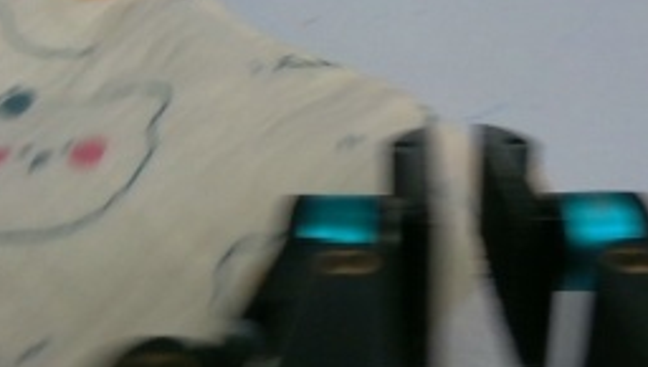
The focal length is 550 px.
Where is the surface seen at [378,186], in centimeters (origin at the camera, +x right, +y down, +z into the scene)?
(1.6, 0.1, 15.5)

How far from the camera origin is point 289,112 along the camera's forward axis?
17.2 centimetres

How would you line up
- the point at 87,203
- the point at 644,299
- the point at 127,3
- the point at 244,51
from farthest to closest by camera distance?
the point at 127,3
the point at 244,51
the point at 87,203
the point at 644,299

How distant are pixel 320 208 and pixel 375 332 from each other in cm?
2.9

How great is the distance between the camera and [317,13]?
0.650 feet

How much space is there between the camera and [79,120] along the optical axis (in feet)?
0.587

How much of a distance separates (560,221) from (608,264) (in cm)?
1.1

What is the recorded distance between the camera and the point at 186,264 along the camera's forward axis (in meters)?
0.147

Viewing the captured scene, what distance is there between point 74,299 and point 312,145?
0.073 meters

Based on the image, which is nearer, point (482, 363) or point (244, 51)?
point (482, 363)

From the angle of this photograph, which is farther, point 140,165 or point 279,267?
point 140,165

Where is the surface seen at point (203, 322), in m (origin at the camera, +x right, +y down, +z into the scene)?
(-0.028, 0.033, 0.136)

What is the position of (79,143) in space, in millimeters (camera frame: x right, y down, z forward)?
(-72, -12, 174)

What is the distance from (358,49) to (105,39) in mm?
88

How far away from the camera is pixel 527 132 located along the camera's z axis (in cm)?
16.7

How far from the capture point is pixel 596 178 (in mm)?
156

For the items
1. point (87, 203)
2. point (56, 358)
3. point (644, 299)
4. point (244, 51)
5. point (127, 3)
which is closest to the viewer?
point (644, 299)

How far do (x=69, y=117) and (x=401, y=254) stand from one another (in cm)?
13.8

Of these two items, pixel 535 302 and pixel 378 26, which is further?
pixel 378 26

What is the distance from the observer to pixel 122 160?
17.0 cm

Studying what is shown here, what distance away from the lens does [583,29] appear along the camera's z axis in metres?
0.184

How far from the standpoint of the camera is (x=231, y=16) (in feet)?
0.657

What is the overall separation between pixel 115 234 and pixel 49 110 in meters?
0.055
